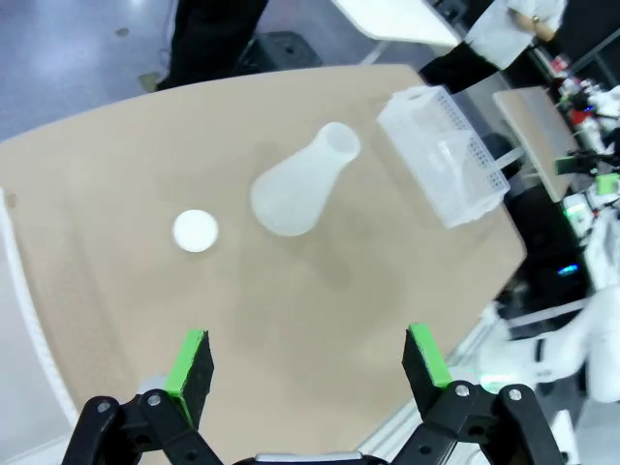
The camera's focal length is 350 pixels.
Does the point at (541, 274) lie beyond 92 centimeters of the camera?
yes
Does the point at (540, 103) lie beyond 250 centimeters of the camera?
no
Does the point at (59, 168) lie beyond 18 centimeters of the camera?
yes
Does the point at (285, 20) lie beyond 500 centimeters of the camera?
no
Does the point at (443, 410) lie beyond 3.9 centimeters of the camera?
yes
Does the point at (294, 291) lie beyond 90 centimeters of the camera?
no
